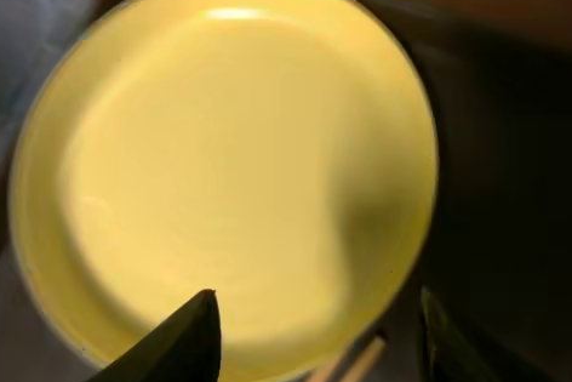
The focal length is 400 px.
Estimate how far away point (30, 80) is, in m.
0.21
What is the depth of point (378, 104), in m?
0.18
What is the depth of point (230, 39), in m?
0.20
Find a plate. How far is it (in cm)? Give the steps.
Position in the image: (230, 157)
Endpoints: (21, 130), (429, 223)
Size in the image = √((429 - 21)² + (223 - 130)²) = 418 px
True size ≈ 18.6 cm
Distance = focal length × true size / size in the image = 400 × 18.6 / 418 = 17.8 cm
